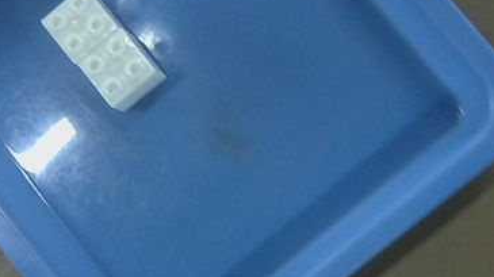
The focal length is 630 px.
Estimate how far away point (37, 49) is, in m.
0.366
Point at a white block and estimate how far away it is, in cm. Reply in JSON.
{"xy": [81, 24], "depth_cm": 34.3}
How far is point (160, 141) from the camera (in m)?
0.358
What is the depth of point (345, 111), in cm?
34.9
